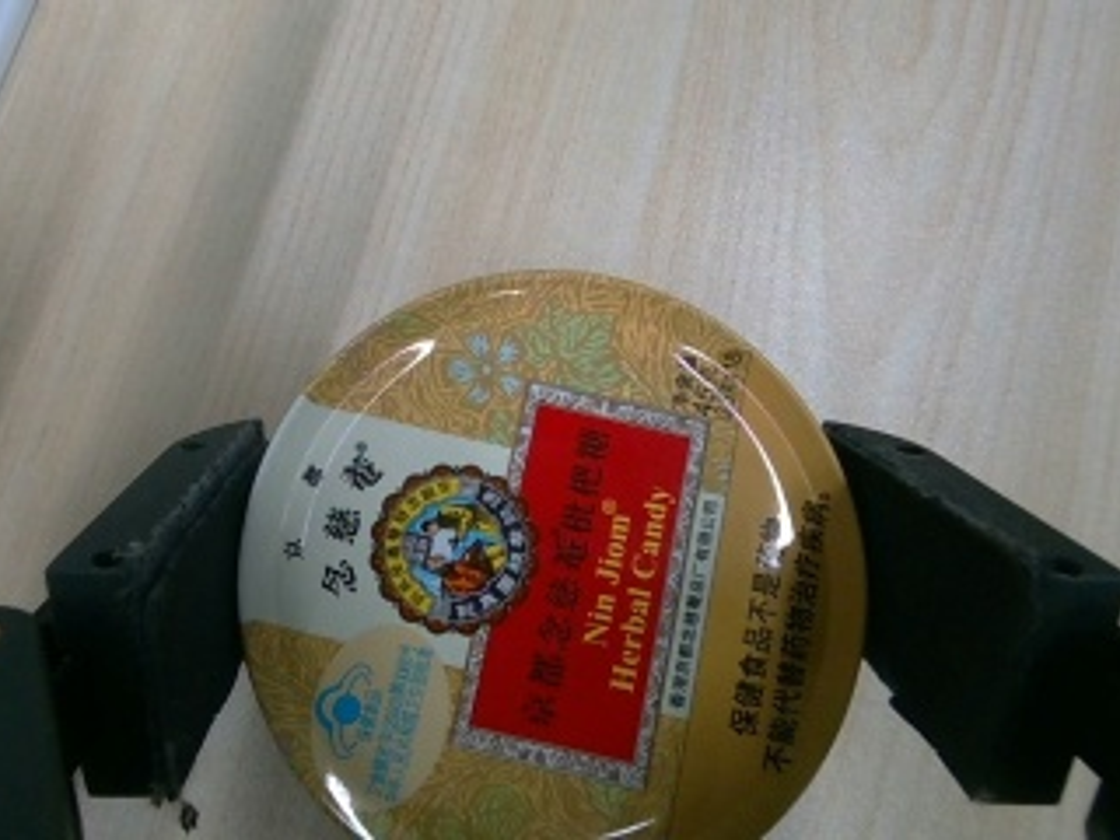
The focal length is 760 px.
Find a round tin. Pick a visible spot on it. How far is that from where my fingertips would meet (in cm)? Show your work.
Where the fingertips would meet: pixel (537, 470), depth ≈ 11.4 cm
Round tin: pixel (551, 568), depth ≈ 7.7 cm
Forward = object depth − fingertip depth = 7.7 − 11.4 = -3.7 cm
Right of the fingertips ≈ -0.2 cm
Down from the fingertips ≈ 0.8 cm
Total distance = √(forward² + right² + down²) = √((-3.7)² + (-0.2)² + 0.8²) = 3.8 cm
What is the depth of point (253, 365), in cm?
11.4
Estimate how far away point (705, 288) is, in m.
0.118
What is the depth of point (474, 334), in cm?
8.0
